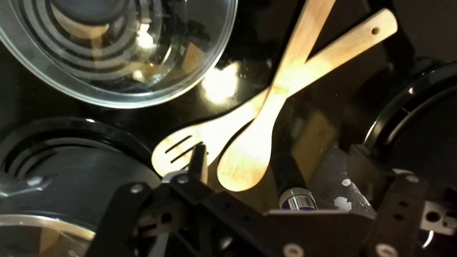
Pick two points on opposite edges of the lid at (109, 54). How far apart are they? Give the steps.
Physical size ≈ 18.3 cm
Edge pixels: (13, 54), (221, 54)
Size in the image = 221 - 13 = 208 px
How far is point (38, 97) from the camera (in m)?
0.285
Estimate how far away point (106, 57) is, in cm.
26.0
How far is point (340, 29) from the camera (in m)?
0.262
